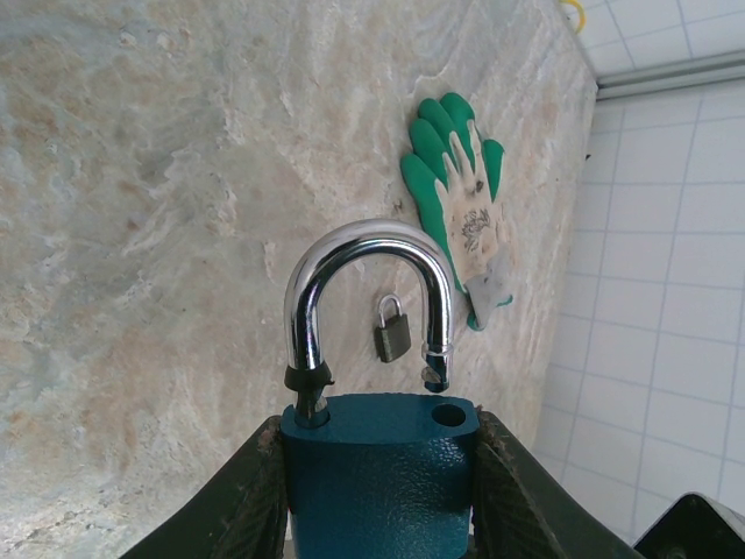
range to the blue padlock at (378, 465)	8.1 centimeters
the small grey padlock at (391, 332) maximum length	5.1 centimeters
the small grey padlock at (391, 332) camera range	35.0 centimeters
